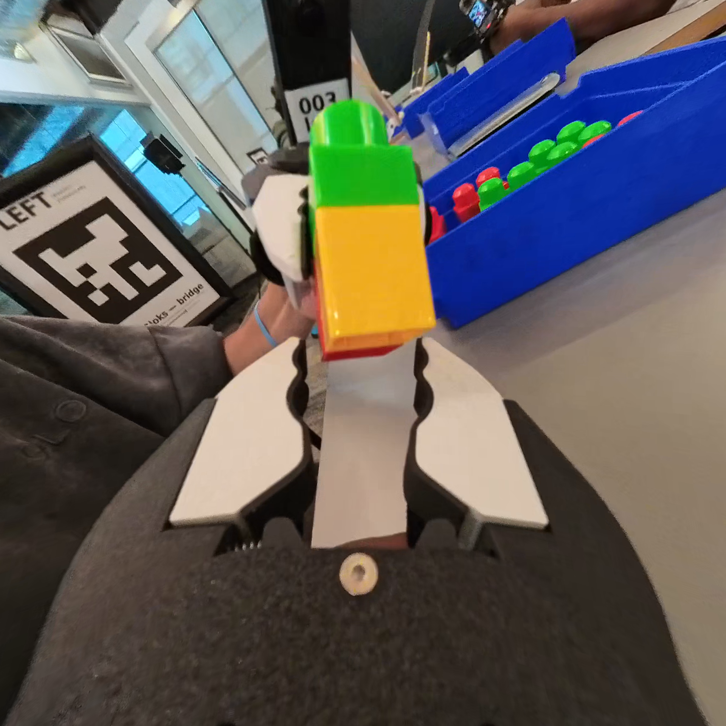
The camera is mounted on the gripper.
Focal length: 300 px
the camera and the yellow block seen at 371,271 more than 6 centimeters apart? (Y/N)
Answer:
Y.
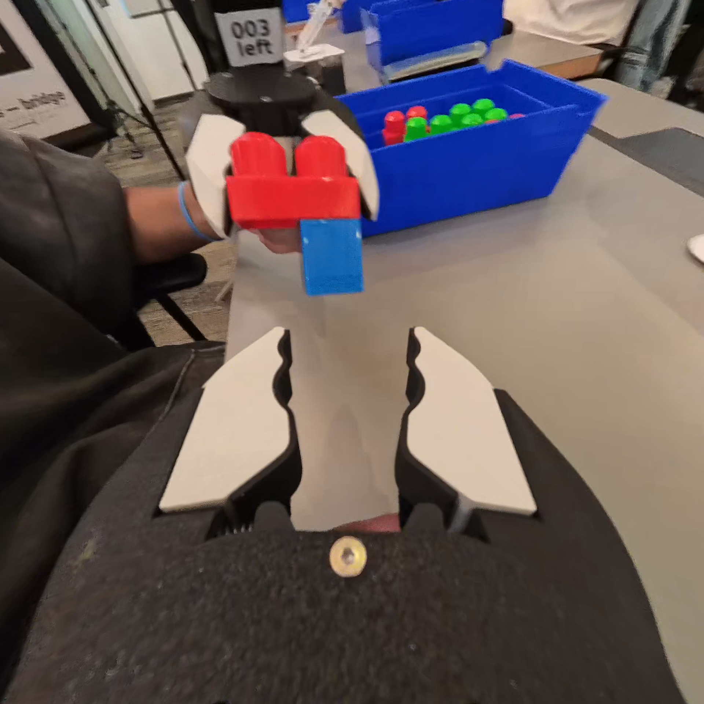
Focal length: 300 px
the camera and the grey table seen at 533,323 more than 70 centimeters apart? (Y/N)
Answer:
N.
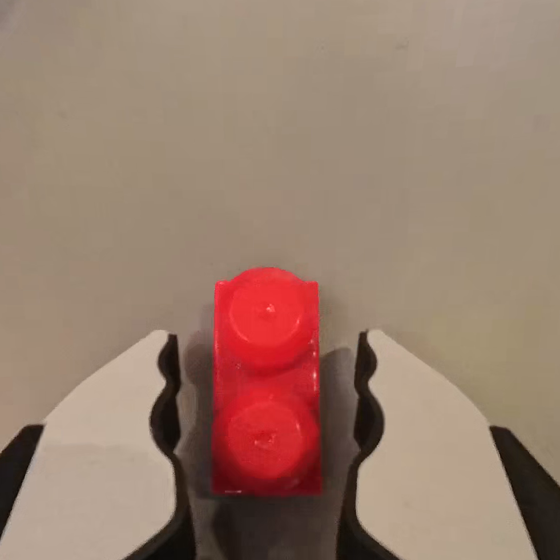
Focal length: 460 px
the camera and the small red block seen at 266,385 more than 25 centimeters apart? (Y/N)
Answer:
N.
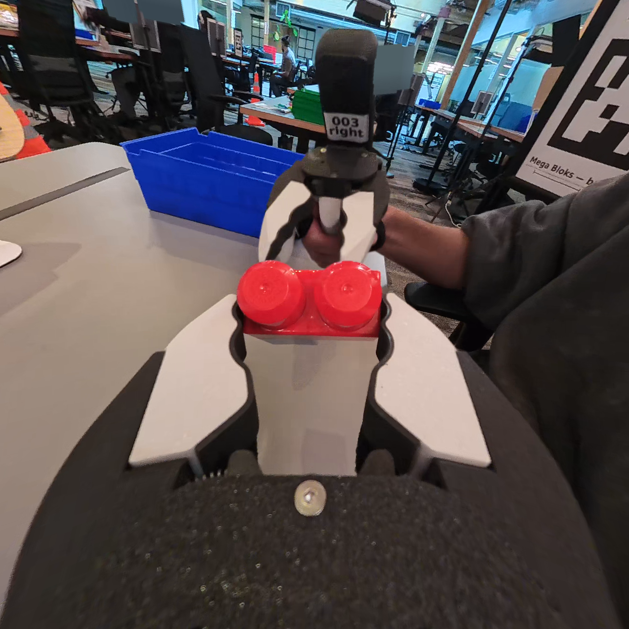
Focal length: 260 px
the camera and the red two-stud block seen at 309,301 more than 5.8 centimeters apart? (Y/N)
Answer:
Y.
